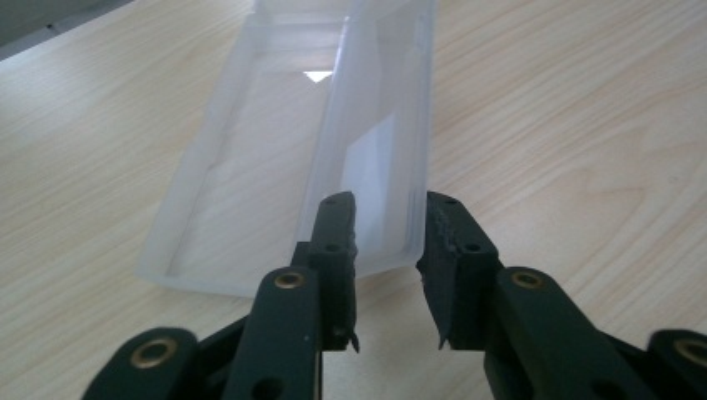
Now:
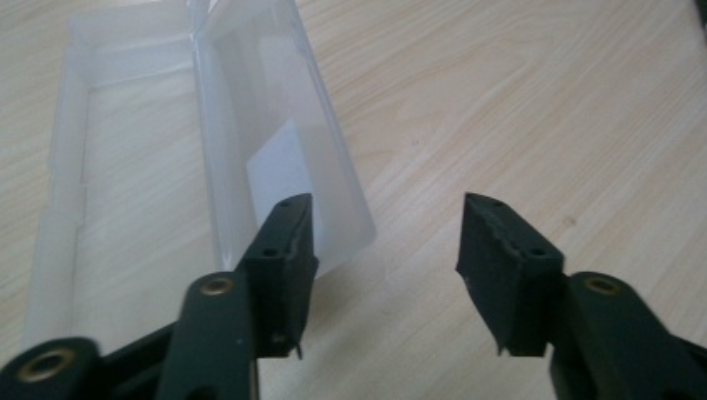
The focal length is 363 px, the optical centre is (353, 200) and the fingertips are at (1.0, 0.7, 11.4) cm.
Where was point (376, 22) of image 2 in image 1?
[593, 32]
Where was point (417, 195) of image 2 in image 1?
[690, 247]
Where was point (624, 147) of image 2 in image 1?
out of view
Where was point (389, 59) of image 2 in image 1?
[617, 76]
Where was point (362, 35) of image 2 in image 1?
[578, 48]
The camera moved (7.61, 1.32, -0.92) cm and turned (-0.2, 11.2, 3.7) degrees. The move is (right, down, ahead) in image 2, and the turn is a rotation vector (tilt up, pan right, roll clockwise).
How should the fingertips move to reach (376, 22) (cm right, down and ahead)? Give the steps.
Match in image 1: (593, 32)
Lens distortion: small
Corrected for the turn = (593, 32) rotated by (0.2, -11.2, -3.7) degrees = (492, 35)
Parallax in x = 492 - 376 = 116 px
Pixels from centre = 492 - 353 = 139 px
Depth = (focal length * move right - pixels from centre * move ahead) / parallax = (363 * 7.61 - 139 * (-0.92)) / 116 = (2762.43 - (-127.88)) / 116 = 2890.31 / 116 = 24.9 cm
Right of the camera = (x - centre x) * depth / focal length = (376 - 353) * 24.9 / 363 = 1.6 cm
Down from the camera = (y - centre y) * depth / focal length = (22 - 200) * 24.9 / 363 = -12.2 cm
Offset = (right, down, depth) - fingertips = (1.6, -12.2, 24.9) - (1.0, 0.7, 11.4) = (0.6, -12.9, 13.5) cm
Is that point where the fingertips would close? no
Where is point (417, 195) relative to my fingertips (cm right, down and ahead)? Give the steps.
Match in image 1: (690, 247)
Lens distortion: small
Corrected for the turn = (690, 247) rotated by (0.2, -11.2, -3.7) degrees = (579, 223)
Parallax in x = 579 - 417 = 162 px
Pixels from centre = 579 - 353 = 226 px
Depth = (focal length * move right - pixels from centre * move ahead) / parallax = (363 * 7.61 - 226 * (-0.92)) / 162 = (2762.43 - (-207.92)) / 162 = 2970.35 / 162 = 18.3 cm
Right of the camera = (x - centre x) * depth / focal length = (417 - 353) * 18.3 / 363 = 3.2 cm
Down from the camera = (y - centre y) * depth / focal length = (195 - 200) * 18.3 / 363 = -0.3 cm
Offset = (right, down, depth) - fingertips = (3.2, -0.3, 18.3) - (1.0, 0.7, 11.4) = (2.2, -1.0, 6.9) cm
Is that point where the fingertips would close? no
